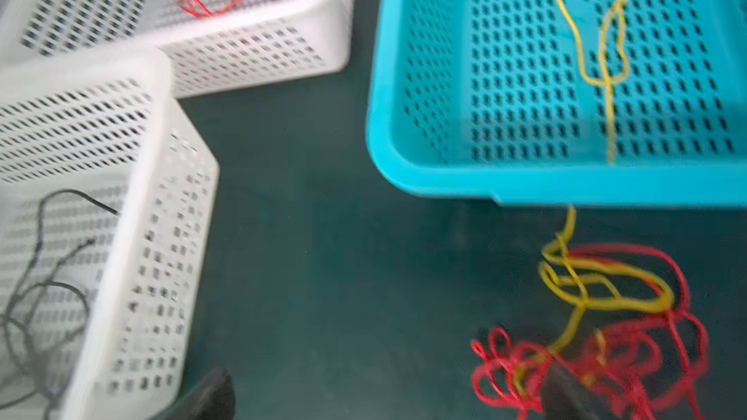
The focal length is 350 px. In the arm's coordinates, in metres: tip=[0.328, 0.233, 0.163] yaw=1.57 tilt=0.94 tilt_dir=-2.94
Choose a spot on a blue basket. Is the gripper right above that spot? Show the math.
Blue basket: pixel (744, 104)
Where the gripper would land: (446, 372)
Offset right in the image ≈ 0.210 m
Offset up in the image ≈ 0.151 m
Image right, in the arm's axes = (cos(yaw), sin(yaw)) = (cos(1.57), sin(1.57)) = (0.001, 1.000)
Image up, in the arm's axes = (-sin(yaw), cos(yaw)) = (-1.000, 0.001)
Move = offset right × image right + offset up × image up = 0.210 × (0.001, 1.000) + 0.151 × (-1.000, 0.001) = (-0.151, 0.210) m
Goal = tip + move = (0.328, 0.233) + (-0.151, 0.210) = (0.177, 0.443) m
Distance to move = √((-0.151)² + 0.210²) = 0.259 m
Lined up (within 0.02 m)? 0.259 ≥ 0.02, so no
